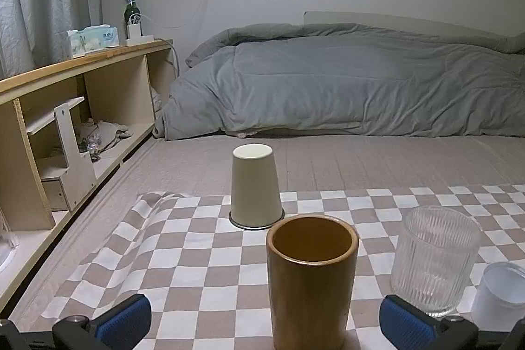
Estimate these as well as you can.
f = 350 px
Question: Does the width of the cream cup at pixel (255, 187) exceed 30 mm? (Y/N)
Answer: Y

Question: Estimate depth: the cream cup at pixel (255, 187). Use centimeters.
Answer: 47.7 cm

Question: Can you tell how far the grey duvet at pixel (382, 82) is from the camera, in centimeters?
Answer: 106.4 cm

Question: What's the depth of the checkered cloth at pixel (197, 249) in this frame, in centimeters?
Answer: 45.4 cm

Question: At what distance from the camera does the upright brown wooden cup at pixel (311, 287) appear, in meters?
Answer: 0.247 m

